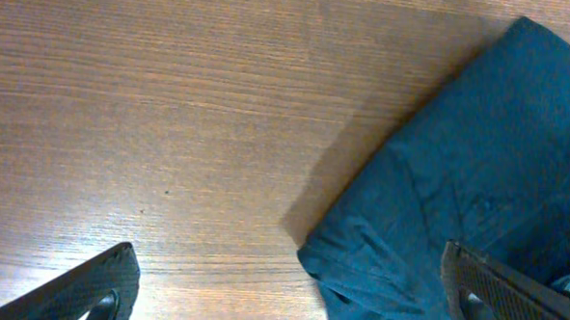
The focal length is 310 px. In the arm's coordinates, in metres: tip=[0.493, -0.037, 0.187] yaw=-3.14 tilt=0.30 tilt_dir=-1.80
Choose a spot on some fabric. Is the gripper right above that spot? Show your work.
Fabric: at (480, 178)
Spot straight below the gripper: (276, 149)
Gap right in the image ≈ 0.191 m
Gap up in the image ≈ -0.024 m
Image right, in the arm's axes = (cos(yaw), sin(yaw)) = (cos(-3.14), sin(-3.14)) = (-1.000, -0.002)
Image up, in the arm's axes = (-sin(yaw), cos(yaw)) = (0.002, -1.000)
Move = gap right · image right + gap up · image up = 0.191 · (-1.000, -0.002) + (-0.024) · (0.002, -1.000) = (-0.191, 0.024) m
Goal = tip + move = (0.493, -0.037) + (-0.191, 0.024) = (0.302, -0.013) m
Length of the move = √((-0.191)² + 0.024²) = 0.193 m
Lined up (within 0.02 m)? 0.193 ≥ 0.02, so no
